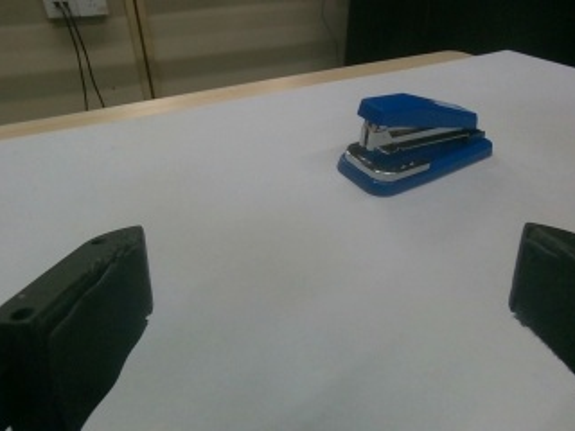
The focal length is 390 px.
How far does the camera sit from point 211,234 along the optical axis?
0.800 ft

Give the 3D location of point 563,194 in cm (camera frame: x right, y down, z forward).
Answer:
(20.4, -1.5, 28.4)

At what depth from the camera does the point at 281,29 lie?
63.05 inches

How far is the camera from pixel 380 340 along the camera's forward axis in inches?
7.23

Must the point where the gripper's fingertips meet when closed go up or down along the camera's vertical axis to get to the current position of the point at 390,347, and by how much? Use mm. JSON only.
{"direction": "down", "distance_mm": 54}

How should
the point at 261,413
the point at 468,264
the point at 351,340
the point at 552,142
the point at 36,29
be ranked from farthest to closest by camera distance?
1. the point at 36,29
2. the point at 552,142
3. the point at 468,264
4. the point at 351,340
5. the point at 261,413

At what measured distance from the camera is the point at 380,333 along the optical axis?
0.187m

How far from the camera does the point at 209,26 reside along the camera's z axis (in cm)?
144.7

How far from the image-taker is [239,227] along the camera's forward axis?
25.0 centimetres

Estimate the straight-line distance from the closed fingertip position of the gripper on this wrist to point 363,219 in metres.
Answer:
0.149

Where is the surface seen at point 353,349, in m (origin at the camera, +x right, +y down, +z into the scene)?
(0.030, 0.062, 0.180)

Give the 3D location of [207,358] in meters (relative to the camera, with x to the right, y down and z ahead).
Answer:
(-0.036, 0.064, 0.175)

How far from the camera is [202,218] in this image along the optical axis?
257 mm

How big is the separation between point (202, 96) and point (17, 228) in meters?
0.301

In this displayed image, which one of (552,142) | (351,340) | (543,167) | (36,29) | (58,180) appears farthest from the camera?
(36,29)

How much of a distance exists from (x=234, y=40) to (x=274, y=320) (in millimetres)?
1536

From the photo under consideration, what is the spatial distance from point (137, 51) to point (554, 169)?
1383 millimetres

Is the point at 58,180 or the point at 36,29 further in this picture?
the point at 36,29

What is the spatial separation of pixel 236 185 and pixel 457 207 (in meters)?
0.158

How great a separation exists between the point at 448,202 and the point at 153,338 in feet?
0.691

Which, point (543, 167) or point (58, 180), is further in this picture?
point (543, 167)

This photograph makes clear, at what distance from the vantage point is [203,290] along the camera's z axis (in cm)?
20.7

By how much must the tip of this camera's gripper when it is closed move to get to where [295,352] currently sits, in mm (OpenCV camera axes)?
(-7, 55, 64)

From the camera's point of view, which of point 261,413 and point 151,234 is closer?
point 261,413

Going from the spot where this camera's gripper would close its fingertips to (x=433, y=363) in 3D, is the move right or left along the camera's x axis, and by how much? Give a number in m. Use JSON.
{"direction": "right", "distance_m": 0.055}

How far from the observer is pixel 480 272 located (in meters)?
0.220

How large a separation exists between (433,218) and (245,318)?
0.145 metres
